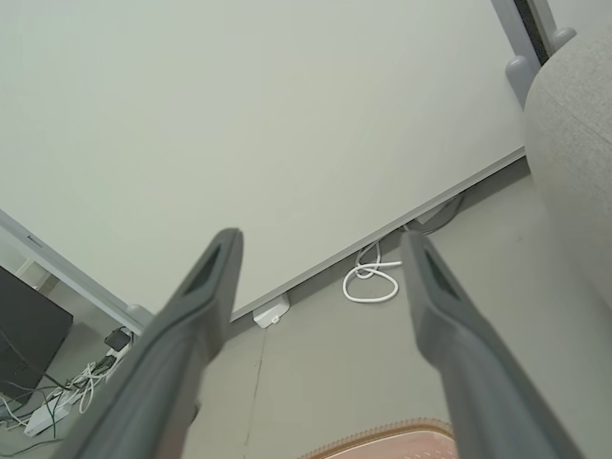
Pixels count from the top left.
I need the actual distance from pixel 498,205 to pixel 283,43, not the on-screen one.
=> 20.1 inches
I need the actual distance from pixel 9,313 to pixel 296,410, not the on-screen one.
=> 69.1 inches
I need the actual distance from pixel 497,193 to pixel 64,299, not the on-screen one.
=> 103.9 inches
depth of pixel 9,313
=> 73.5 inches
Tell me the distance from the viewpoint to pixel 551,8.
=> 23.2 inches
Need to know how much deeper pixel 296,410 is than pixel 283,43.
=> 4.5 inches
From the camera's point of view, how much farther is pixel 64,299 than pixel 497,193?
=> 68.9 inches
